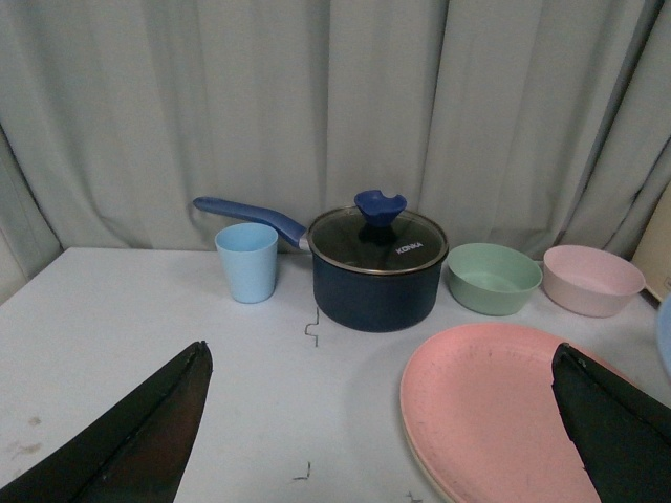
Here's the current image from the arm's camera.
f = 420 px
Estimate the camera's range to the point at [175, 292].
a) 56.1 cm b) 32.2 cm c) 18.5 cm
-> a) 56.1 cm
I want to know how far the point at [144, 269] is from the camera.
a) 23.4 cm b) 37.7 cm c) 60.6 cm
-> c) 60.6 cm
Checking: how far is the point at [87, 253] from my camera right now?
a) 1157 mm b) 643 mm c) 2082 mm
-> b) 643 mm
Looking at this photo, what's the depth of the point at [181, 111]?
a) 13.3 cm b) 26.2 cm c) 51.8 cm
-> c) 51.8 cm
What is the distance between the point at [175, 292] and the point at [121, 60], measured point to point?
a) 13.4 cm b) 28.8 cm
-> b) 28.8 cm
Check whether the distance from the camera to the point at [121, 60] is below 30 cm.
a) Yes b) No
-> b) No
